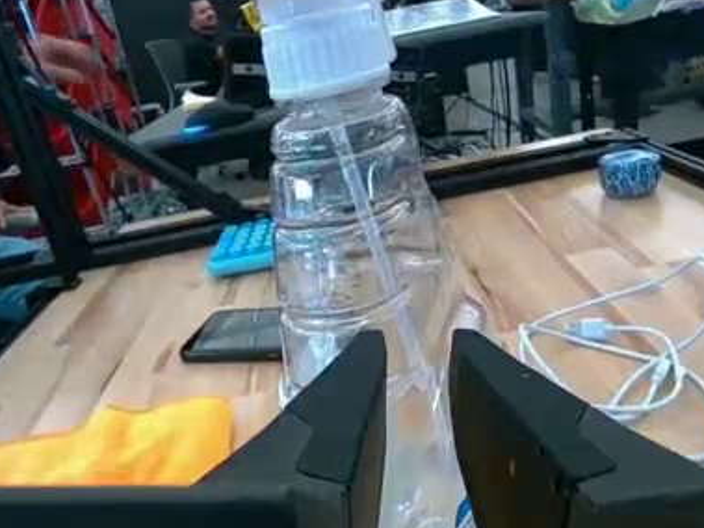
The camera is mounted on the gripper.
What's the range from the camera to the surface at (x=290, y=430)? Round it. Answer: The z-distance from the camera to the surface at (x=290, y=430) is 3 inches.
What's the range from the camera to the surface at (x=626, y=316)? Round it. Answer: The z-distance from the camera to the surface at (x=626, y=316) is 16 inches.
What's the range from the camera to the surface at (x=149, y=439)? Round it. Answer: The z-distance from the camera to the surface at (x=149, y=439) is 15 inches.
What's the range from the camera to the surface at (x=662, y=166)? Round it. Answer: The z-distance from the camera to the surface at (x=662, y=166) is 26 inches.
